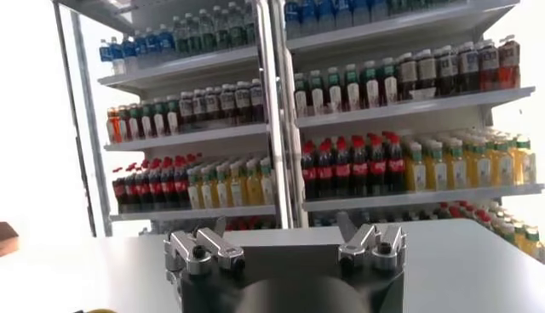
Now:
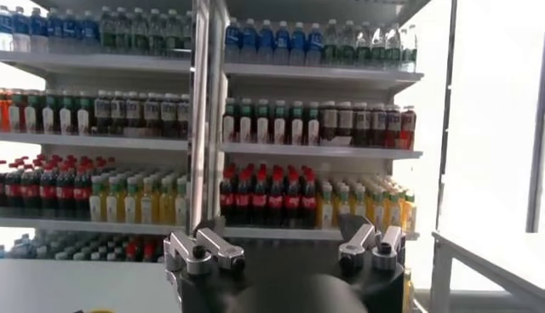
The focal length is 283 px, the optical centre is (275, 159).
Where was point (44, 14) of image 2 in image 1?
[131, 38]
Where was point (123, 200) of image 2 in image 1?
[215, 187]
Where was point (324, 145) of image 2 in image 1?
[405, 101]
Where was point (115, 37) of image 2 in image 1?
[187, 42]
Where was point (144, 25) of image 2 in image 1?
[209, 23]
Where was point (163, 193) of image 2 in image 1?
[249, 176]
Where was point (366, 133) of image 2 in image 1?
[455, 80]
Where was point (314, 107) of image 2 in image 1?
[388, 64]
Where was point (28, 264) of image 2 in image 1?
[154, 237]
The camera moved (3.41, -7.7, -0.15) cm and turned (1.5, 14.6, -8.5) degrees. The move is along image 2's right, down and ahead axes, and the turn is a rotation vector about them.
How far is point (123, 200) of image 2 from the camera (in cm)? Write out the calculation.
Match in image 1: (215, 187)
Lens distortion: small
Without the rotation = (215, 187) rotated by (-1.5, -14.6, 8.5) degrees = (129, 182)
Parallax in y = 182 - 200 = -18 px
Pixels from centre = 182 - 159 = 23 px
Depth = (focal length × move down - pixels from centre × move ahead) / parallax = (283 × (-7.7) - 23 × (-0.15)) / (-18) = (-2179.1 - (-3.45)) / (-18) = -2175.65 / (-18) = 120.9 cm
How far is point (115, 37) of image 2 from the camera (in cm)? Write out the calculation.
Match in image 1: (187, 42)
Lens distortion: small
Without the rotation = (187, 42) rotated by (-1.5, -14.6, 8.5) degrees = (122, 19)
Parallax in y = 19 - 37 = -18 px
Pixels from centre = 19 - 159 = -140 px
Depth = (focal length × move down - pixels from centre × move ahead) / parallax = (283 × (-7.7) - (-140) × (-0.15)) / (-18) = (-2179.1 - 21) / (-18) = -2200.1 / (-18) = 122.2 cm
